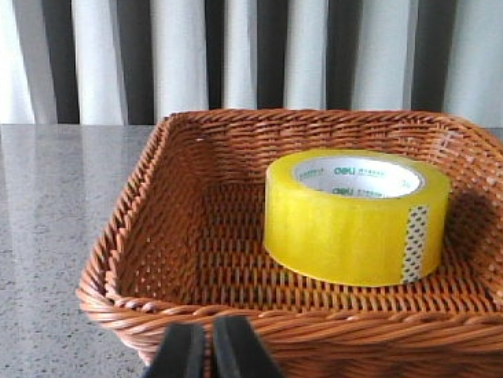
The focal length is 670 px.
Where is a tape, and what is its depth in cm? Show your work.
Pixel: (353, 216)
Edges: (266, 214), (443, 220)
Size in pixels = √((443 - 266)² + (220 - 214)²) = 177 px
Physical size ≈ 10.4 cm
Distance = focal length × physical size / size in pixels = 670 × 10.4 / 177 = 39.4 cm
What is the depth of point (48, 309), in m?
0.388
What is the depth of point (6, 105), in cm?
78.1
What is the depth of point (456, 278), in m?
0.404
